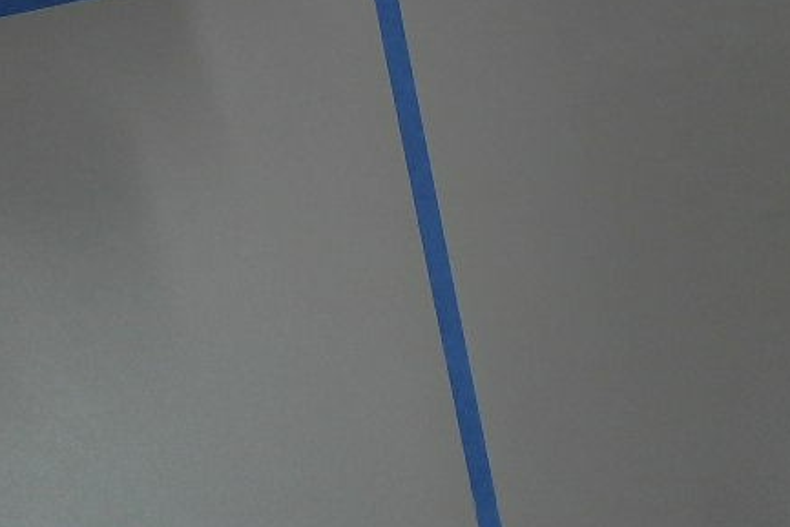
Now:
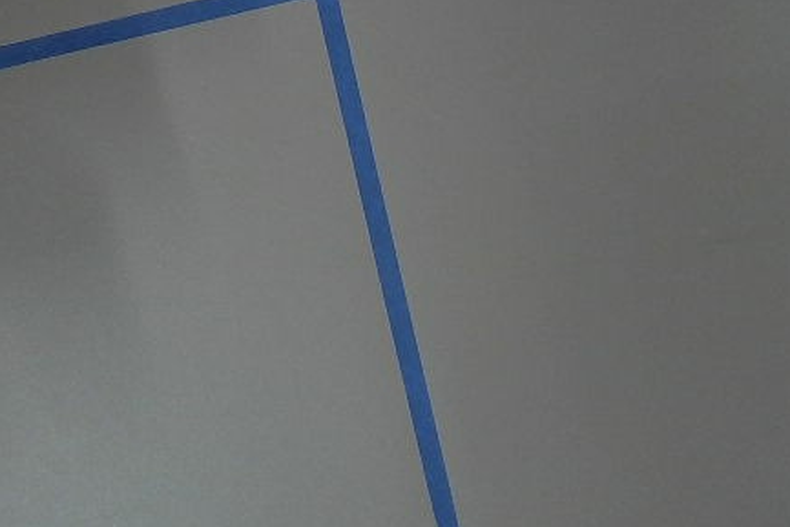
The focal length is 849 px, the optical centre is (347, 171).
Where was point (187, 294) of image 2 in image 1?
[219, 256]
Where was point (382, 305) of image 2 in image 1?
[424, 272]
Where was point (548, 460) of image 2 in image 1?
[593, 438]
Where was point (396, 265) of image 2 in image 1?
[441, 231]
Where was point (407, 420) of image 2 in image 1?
[447, 393]
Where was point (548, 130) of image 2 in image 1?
[607, 92]
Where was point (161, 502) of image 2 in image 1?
[187, 471]
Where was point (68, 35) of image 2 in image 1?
out of view
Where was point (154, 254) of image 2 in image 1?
[185, 212]
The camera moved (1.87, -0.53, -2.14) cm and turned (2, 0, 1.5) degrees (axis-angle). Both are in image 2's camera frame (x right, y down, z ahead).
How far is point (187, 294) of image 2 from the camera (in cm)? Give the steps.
Match in image 1: (219, 256)
Lens distortion: small
Without the rotation = (219, 256) rotated by (-2, 0, -1.5) degrees = (221, 289)
Parallax in x = 221 - 187 = 34 px
Pixels from centre = 221 - 347 = -126 px
Depth = (focal length · move right - pixels from centre · move ahead) / parallax = (849 · 1.87 - (-126) · (-2.14)) / 34 = (1587.63 - 269.64) / 34 = 1317.99 / 34 = 38.8 cm
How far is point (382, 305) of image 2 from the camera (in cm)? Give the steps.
Match in image 1: (424, 272)
Lens distortion: small
Without the rotation = (424, 272) rotated by (-2, 0, -1.5) degrees = (427, 300)
Parallax in x = 427 - 382 = 45 px
Pixels from centre = 427 - 347 = 80 px
Depth = (focal length · move right - pixels from centre · move ahead) / parallax = (849 · 1.87 - 80 · (-2.14)) / 45 = (1587.63 - (-171.2)) / 45 = 1758.83 / 45 = 39.1 cm
